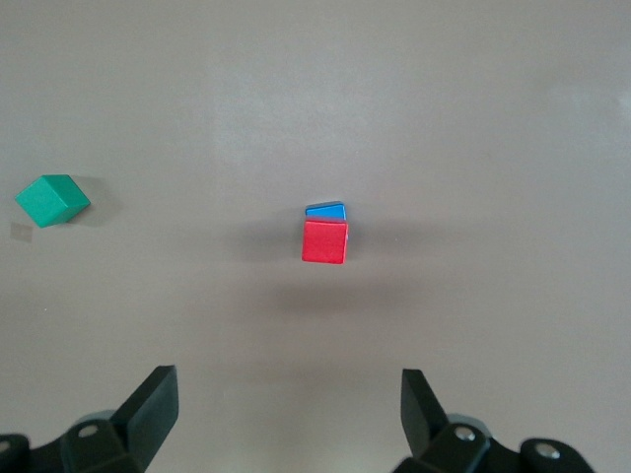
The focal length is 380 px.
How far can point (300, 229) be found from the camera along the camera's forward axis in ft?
1.76

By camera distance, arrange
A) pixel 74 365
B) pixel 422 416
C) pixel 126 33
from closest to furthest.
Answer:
pixel 422 416, pixel 126 33, pixel 74 365

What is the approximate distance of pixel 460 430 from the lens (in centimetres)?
10.2

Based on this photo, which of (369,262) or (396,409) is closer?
(369,262)

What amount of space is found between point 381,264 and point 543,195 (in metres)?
0.24

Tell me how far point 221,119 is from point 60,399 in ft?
1.62

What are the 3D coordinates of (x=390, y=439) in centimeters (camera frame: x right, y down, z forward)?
(11.5, 31.8, 60.0)

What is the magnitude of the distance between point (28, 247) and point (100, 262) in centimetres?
10.3

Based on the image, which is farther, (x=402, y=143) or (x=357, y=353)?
(x=357, y=353)

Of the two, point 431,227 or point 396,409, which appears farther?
point 396,409

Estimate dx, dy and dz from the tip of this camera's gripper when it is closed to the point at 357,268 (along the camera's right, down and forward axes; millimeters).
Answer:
(67, -16, 383)

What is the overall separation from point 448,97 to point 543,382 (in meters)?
0.45

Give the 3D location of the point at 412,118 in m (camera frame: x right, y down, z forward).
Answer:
(0.126, -0.159, 0.507)

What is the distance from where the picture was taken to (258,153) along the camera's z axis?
1.688ft

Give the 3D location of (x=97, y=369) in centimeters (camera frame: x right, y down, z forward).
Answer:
(-33.6, 19.9, 57.5)

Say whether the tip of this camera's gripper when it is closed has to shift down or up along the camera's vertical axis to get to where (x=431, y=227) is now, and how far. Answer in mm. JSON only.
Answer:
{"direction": "up", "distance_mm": 75}

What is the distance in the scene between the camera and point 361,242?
1.770 feet

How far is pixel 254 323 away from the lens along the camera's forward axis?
1.843 ft

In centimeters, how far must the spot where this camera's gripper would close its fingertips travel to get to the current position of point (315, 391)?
45.5

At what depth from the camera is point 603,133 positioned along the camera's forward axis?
20.17 inches

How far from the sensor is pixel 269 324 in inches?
22.14

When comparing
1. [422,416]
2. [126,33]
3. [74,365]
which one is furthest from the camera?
[74,365]

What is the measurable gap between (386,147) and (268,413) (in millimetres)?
436

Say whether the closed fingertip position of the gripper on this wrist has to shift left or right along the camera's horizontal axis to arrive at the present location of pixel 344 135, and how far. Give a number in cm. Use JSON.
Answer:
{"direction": "right", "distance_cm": 4.6}

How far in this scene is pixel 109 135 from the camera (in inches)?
20.04

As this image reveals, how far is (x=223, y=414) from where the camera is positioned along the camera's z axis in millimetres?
590

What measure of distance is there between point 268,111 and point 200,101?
0.09m
